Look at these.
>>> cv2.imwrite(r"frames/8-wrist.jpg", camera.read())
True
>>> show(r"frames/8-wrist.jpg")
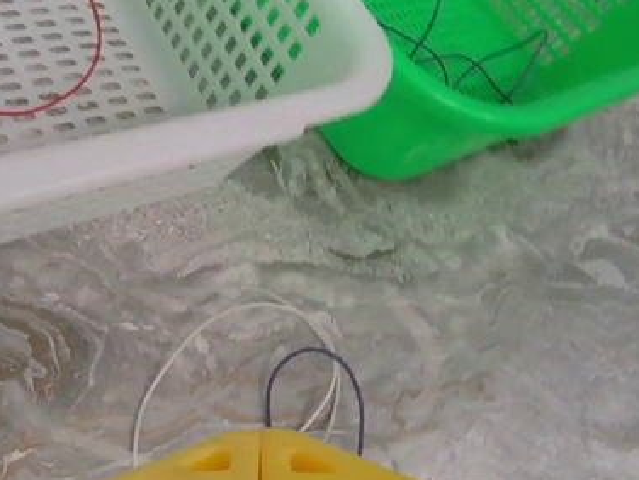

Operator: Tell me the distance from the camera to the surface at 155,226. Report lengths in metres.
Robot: 0.302
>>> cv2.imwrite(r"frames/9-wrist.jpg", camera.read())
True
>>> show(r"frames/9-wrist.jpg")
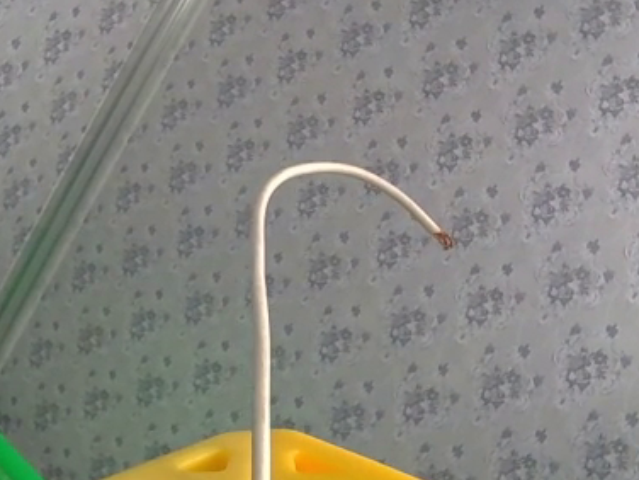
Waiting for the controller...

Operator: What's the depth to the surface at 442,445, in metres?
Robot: 0.749
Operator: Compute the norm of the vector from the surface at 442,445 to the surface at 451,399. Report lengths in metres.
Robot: 0.051
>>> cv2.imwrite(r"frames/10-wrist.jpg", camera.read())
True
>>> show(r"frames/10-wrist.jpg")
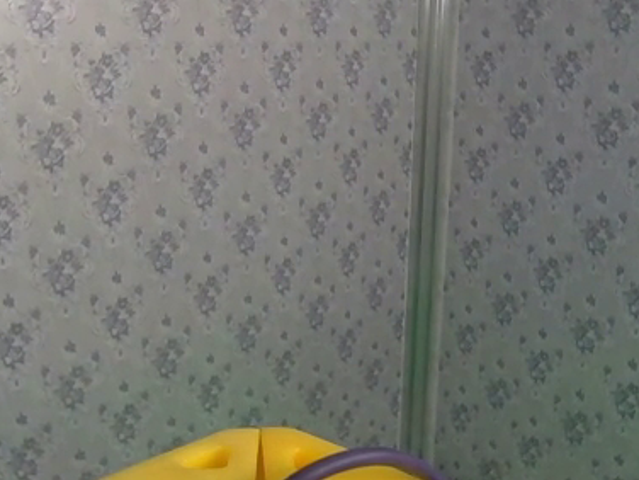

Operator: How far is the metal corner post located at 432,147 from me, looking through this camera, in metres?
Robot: 0.967
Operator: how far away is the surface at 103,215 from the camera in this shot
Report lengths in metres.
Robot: 0.678
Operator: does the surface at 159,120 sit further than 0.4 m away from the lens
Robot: Yes.
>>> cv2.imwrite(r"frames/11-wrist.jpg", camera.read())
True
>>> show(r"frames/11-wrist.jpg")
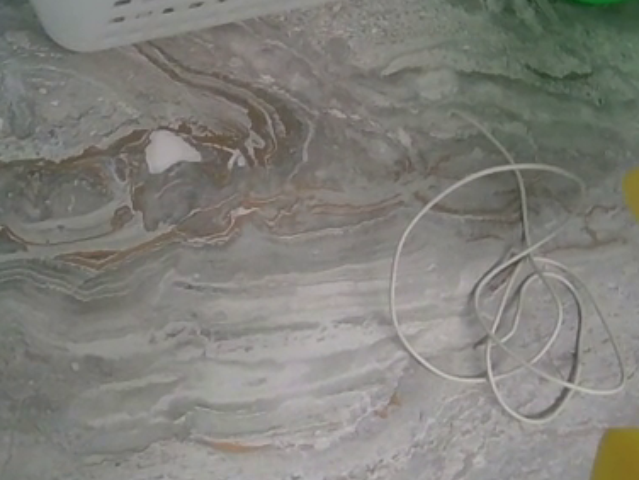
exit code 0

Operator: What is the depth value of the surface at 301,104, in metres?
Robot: 0.285
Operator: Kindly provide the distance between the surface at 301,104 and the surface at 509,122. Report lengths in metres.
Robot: 0.102
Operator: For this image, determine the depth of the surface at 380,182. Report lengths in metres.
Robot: 0.284
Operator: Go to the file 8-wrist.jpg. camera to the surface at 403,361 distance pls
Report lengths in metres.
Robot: 0.322
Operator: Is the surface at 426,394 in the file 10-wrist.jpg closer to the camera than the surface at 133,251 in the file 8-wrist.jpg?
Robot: No.
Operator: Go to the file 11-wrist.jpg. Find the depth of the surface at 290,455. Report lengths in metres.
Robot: 0.231
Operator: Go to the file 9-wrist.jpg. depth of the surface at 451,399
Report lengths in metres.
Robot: 0.750
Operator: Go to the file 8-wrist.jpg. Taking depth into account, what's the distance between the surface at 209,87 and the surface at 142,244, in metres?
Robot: 0.087
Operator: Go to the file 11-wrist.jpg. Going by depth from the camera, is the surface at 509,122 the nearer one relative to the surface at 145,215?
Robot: No.
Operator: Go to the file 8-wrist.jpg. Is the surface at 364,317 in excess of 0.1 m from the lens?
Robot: Yes.
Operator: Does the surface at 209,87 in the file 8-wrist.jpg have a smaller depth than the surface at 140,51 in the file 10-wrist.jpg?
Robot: Yes.
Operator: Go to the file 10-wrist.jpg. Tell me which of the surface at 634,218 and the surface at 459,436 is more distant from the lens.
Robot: surface at 459,436
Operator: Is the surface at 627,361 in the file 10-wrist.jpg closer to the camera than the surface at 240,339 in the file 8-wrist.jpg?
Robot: No.
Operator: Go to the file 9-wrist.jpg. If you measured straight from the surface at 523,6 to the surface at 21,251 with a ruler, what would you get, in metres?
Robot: 0.712
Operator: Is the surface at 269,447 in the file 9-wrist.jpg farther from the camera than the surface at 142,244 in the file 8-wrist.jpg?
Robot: No.
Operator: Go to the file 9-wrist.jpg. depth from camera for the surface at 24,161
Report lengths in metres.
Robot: 0.811
